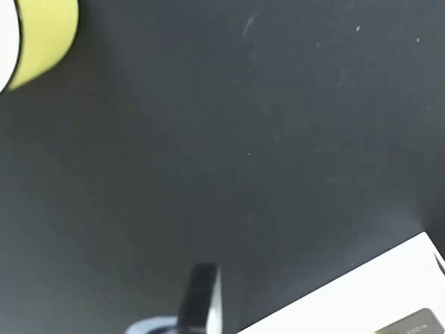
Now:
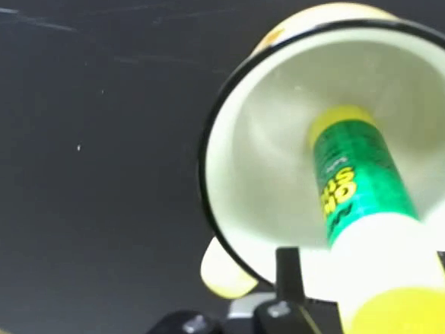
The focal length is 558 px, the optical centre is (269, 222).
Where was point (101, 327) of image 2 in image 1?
out of view
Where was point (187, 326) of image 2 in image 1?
on the gripper
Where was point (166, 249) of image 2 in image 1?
out of view
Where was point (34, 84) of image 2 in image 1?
out of view
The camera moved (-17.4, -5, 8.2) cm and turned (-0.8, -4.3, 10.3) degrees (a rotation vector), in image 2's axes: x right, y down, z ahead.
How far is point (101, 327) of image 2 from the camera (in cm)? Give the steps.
In image 1: out of view, so can't triangulate
Depth ≈ 31.6 cm
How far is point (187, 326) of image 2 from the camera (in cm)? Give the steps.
In image 1: it moves with the camera, so can't triangulate
Depth ≈ 11.6 cm
